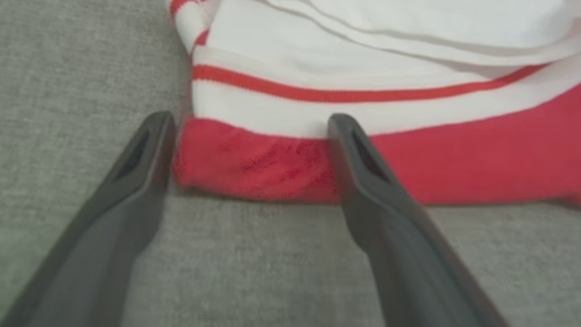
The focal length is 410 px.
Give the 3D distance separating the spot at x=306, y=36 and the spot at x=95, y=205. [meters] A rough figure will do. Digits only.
0.08
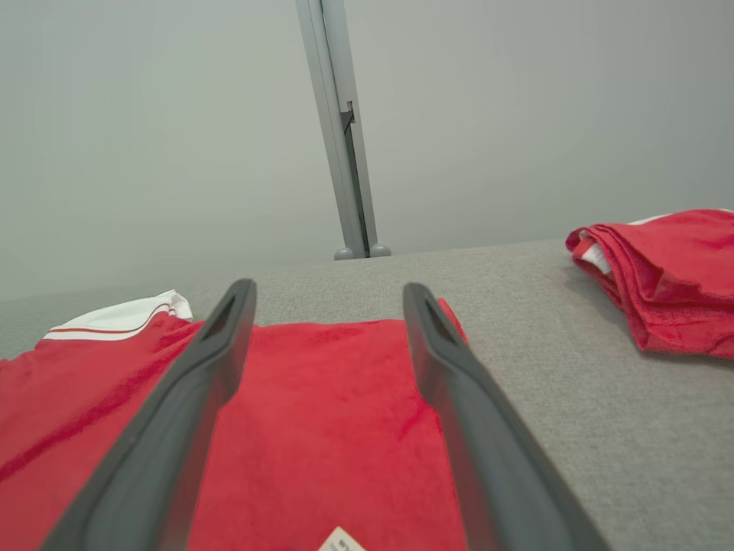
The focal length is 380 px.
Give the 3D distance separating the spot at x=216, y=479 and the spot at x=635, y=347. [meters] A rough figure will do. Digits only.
0.26
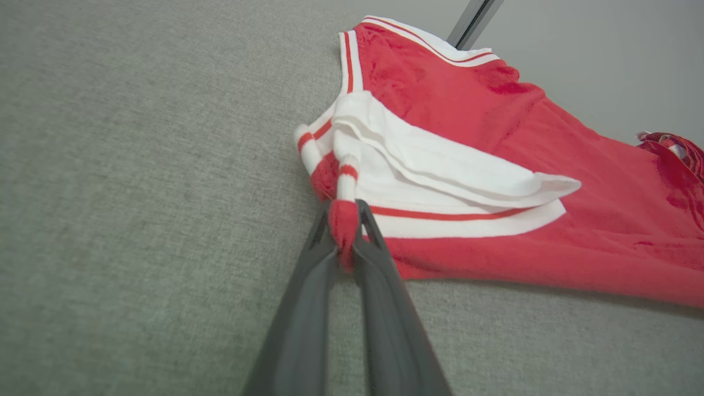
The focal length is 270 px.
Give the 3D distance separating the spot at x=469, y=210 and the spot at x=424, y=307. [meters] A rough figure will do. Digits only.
0.06
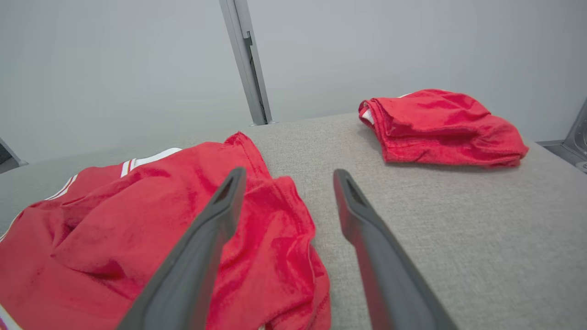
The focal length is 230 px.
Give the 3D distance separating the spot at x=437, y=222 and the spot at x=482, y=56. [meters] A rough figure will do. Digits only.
0.67
